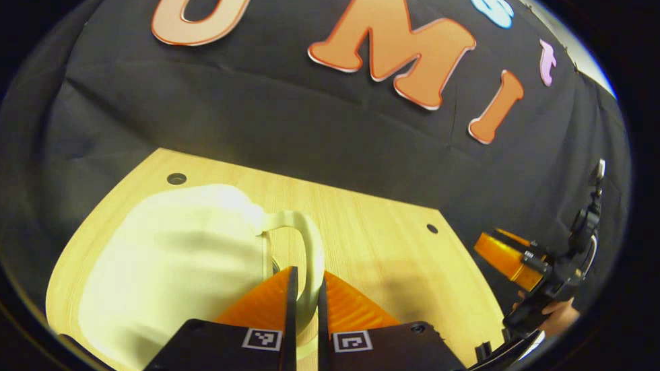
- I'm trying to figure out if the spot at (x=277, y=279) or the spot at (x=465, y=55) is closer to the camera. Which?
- The spot at (x=277, y=279).
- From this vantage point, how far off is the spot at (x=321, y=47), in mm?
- 387 mm.
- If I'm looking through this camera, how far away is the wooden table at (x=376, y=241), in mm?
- 616 mm.
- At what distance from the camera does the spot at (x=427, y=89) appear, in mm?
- 472 mm.
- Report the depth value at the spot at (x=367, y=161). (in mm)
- 654 mm.
